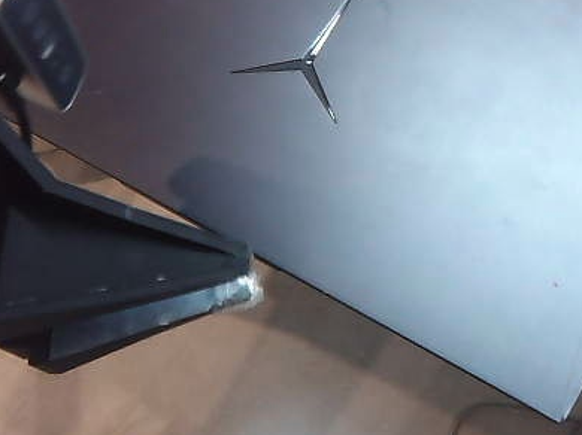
> Tell me the distance from the camera to the spot at column 427, row 251. I need it in millimetres.
290
> Tell me the distance from the camera to the spot at column 387, row 285. I need it in millimetres.
286
> Tell me the distance from the camera to the spot at column 393, row 8. I need it in millimetres.
347
